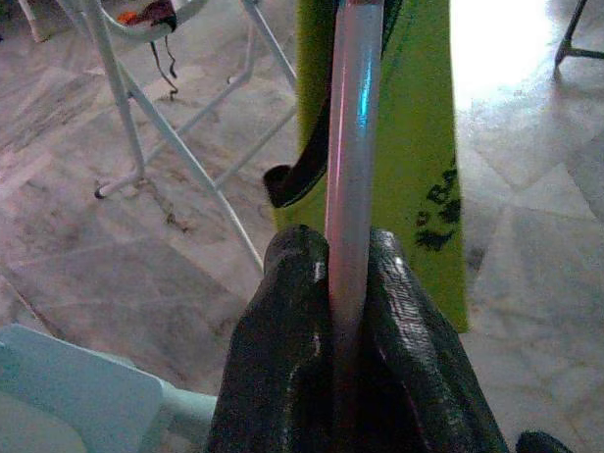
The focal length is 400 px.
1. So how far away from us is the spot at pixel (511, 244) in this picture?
83.4 centimeters
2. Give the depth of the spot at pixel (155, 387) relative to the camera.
46.2 centimeters
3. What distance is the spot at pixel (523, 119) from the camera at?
103.0 centimeters
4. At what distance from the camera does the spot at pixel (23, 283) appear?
95.8 centimeters
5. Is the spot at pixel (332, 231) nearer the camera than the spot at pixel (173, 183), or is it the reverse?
the spot at pixel (332, 231)
